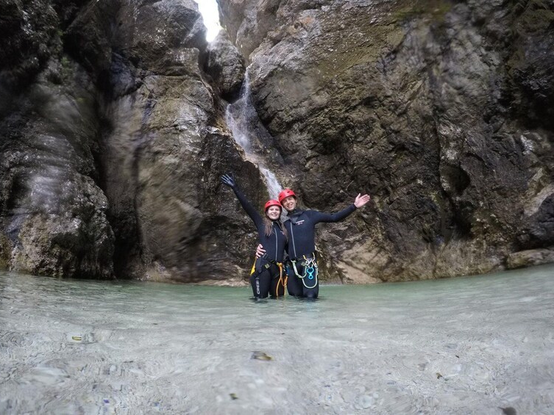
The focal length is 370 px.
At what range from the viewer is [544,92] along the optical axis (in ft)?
27.5

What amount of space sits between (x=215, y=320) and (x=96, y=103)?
7960mm

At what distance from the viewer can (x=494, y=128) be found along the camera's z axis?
897 cm

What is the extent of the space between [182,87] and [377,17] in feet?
19.2

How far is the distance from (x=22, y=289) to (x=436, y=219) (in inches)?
341

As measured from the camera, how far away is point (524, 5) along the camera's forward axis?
28.7 feet

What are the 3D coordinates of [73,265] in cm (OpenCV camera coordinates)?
(-379, 108, 688)

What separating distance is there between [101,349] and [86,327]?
522mm

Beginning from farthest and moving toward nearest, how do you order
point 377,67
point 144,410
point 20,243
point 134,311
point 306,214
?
point 377,67
point 20,243
point 306,214
point 134,311
point 144,410

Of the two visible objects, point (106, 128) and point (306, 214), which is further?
point (106, 128)

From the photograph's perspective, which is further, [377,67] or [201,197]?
[377,67]

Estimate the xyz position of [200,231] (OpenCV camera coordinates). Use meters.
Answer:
(-1.78, 0.55, 8.62)

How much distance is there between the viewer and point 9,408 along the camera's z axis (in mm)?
1249

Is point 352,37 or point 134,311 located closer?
point 134,311

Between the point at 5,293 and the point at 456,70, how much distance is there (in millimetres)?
10262

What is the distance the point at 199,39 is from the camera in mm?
11002

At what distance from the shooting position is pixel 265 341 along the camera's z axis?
215 centimetres

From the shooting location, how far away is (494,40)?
9126 mm

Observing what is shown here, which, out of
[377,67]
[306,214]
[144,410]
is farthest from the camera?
[377,67]

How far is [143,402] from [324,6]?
12473 mm

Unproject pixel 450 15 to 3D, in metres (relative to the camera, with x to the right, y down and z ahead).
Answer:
(4.53, -5.03, 9.71)

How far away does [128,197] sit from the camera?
8768 mm

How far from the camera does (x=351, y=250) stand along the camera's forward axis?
988 cm
